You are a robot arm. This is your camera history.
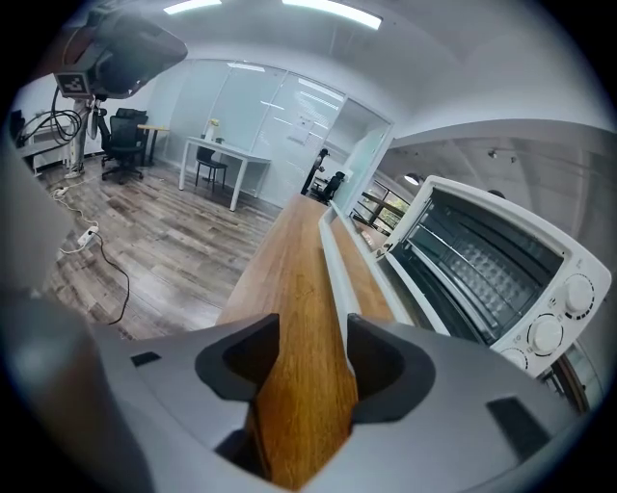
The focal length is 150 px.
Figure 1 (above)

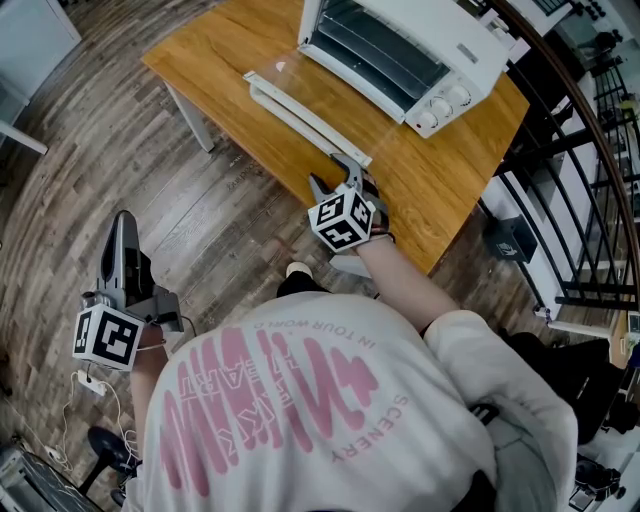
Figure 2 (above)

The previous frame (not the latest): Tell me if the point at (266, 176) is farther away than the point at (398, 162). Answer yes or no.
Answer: no
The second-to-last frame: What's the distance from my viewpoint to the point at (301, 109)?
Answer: 1.93 m
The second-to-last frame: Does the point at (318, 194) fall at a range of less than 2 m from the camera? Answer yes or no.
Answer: no
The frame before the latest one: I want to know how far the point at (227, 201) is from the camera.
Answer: 1.98 m
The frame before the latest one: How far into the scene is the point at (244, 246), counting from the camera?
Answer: 1.37 m
